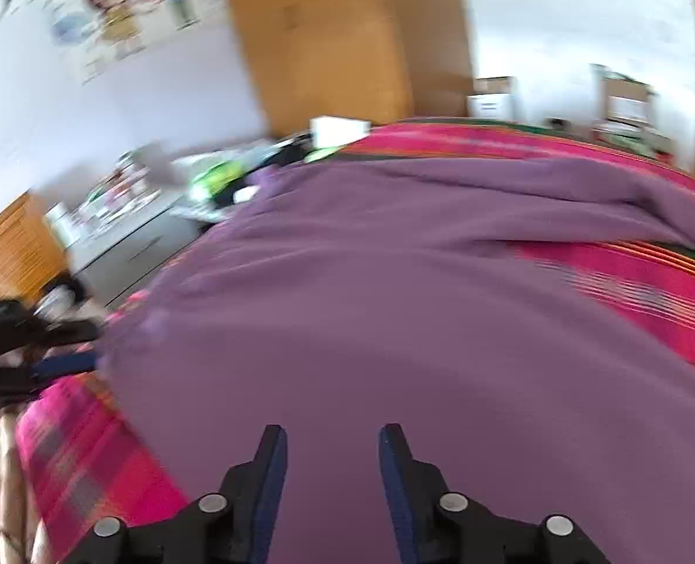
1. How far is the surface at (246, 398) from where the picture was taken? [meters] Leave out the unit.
0.181
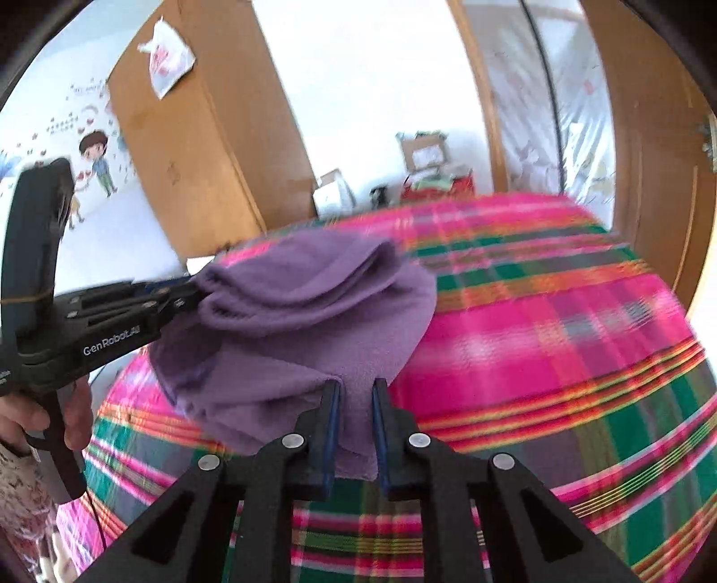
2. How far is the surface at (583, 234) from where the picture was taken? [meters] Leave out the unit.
0.264
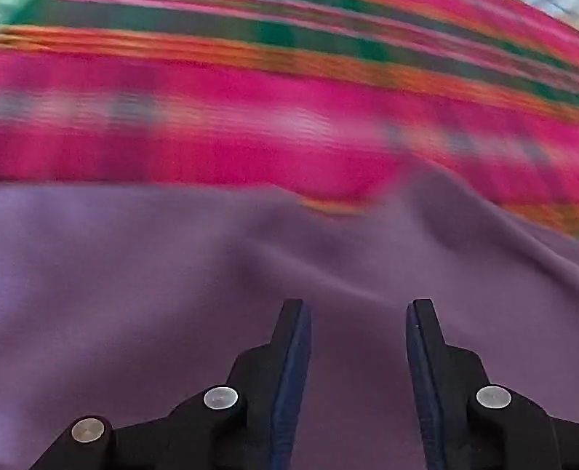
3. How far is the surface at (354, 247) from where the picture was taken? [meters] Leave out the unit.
0.190
